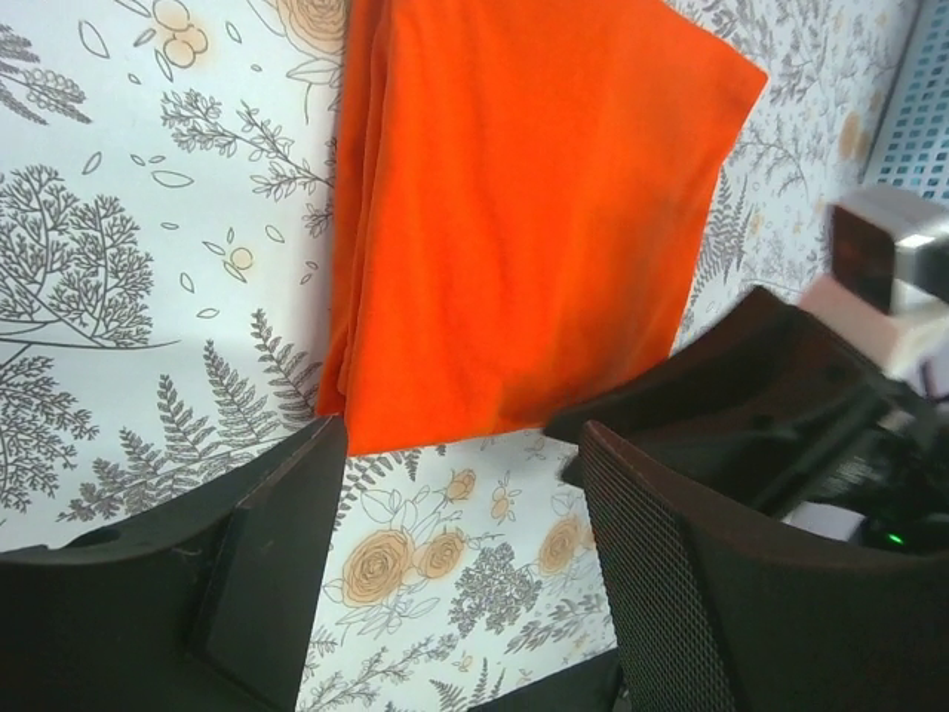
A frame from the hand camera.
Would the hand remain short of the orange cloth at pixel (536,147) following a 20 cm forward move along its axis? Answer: no
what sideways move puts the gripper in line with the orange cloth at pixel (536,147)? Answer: My estimate is 2.9 cm to the right.
